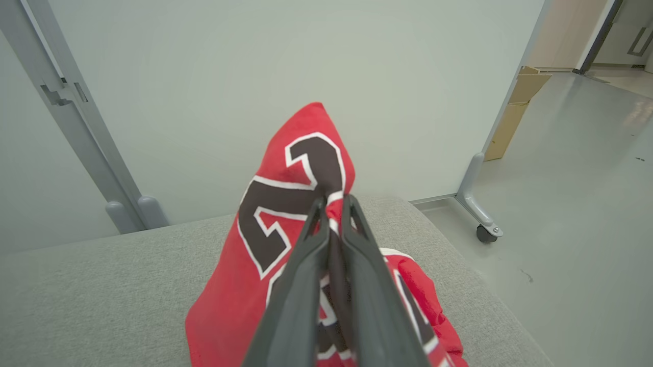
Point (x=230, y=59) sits 473 mm from the camera.
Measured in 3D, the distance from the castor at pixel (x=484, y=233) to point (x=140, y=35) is 986 mm.
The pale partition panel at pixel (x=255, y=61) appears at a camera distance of 489 mm.
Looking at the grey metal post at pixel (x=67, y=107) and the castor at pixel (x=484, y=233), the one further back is the castor.
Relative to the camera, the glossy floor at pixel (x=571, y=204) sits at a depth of 912 mm.
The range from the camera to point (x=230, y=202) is 655 mm.
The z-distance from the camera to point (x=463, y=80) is 662 mm.
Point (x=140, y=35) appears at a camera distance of 411 mm.
